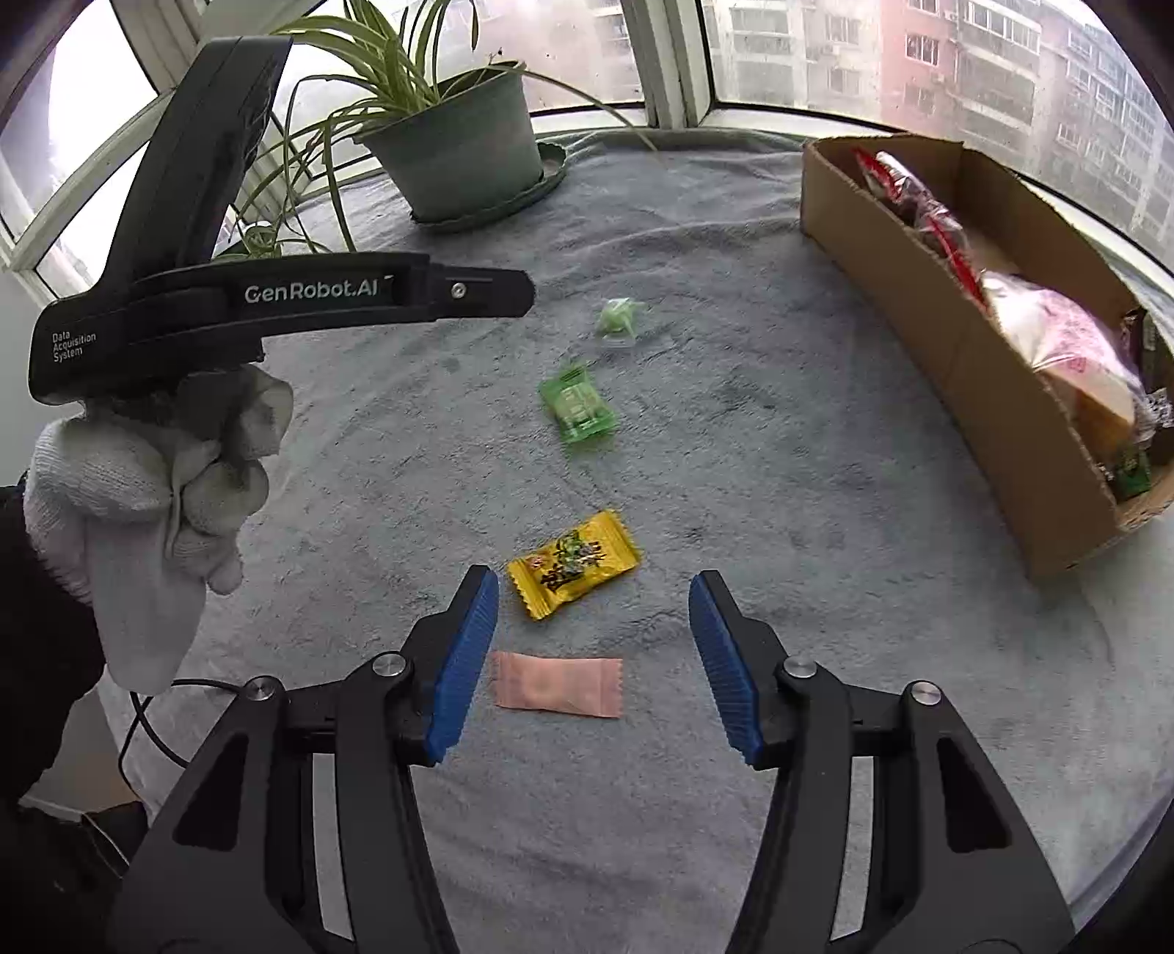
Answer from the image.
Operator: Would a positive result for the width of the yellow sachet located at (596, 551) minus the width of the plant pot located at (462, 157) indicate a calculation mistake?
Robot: yes
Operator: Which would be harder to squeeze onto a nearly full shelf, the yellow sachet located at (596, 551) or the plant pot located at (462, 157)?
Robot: the plant pot
